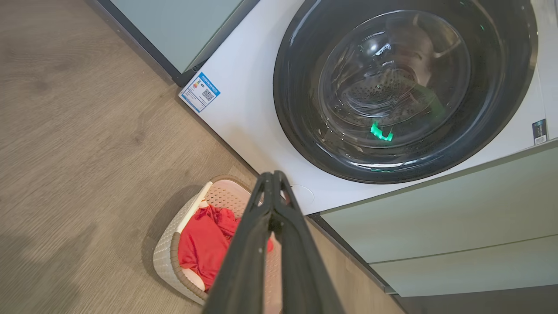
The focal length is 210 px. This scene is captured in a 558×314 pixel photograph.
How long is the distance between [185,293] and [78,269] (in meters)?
0.186

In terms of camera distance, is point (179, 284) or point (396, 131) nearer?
point (179, 284)

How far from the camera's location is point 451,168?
0.540 m

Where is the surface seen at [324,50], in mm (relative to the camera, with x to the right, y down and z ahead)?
(94, -205, 435)

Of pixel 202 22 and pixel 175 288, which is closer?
pixel 175 288

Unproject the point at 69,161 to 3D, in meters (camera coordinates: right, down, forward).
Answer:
(-0.397, 0.021, 0.391)

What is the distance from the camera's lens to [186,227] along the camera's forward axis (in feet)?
1.447

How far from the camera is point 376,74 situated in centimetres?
45.5

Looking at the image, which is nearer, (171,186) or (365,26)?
(365,26)

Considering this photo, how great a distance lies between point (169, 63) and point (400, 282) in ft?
4.479

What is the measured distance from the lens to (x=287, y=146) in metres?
0.620

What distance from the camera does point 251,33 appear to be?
0.452 metres

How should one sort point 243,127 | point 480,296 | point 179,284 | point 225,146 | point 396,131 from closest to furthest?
point 179,284
point 396,131
point 243,127
point 225,146
point 480,296

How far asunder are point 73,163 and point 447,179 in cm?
88.5

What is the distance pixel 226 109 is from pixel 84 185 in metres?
0.352

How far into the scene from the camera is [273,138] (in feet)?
2.017

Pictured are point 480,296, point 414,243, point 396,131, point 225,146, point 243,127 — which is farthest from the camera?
point 480,296

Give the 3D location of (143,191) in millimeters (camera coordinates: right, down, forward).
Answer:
(-298, 90, 468)

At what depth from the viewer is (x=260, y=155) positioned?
0.675 m

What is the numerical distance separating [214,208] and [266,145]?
0.229 metres

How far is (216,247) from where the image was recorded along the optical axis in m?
0.475

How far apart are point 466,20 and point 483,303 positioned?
4.314 ft

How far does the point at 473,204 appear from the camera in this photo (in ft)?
2.030
